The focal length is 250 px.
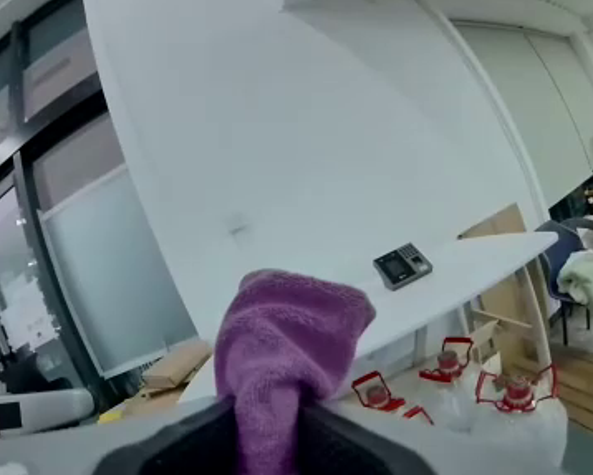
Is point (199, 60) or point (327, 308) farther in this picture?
point (199, 60)

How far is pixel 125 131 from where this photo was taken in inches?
44.44

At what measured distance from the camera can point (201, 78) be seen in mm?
1233

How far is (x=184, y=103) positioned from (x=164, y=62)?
1.144 feet

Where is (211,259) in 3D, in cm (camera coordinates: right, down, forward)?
(-40.0, 9.6, 113.2)

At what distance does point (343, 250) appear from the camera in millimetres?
1239

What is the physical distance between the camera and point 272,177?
1.227 meters

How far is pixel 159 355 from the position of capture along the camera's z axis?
131.2 centimetres

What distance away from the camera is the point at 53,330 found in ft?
3.816

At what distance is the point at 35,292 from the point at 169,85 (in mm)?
1641

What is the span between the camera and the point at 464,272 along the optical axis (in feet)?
2.181

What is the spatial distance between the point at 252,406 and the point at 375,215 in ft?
4.227

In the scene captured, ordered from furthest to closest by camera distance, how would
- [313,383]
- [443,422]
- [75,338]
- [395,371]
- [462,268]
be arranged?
[75,338]
[395,371]
[462,268]
[443,422]
[313,383]

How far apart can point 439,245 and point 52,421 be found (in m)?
1.576

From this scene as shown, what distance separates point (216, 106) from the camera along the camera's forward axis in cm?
122.6

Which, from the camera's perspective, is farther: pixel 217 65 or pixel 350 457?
pixel 217 65

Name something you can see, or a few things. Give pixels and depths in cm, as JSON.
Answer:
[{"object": "purple cloth", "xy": [282, 355], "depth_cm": 9.6}]

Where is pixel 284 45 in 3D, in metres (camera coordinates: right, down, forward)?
(-0.044, -1.133, 1.330)
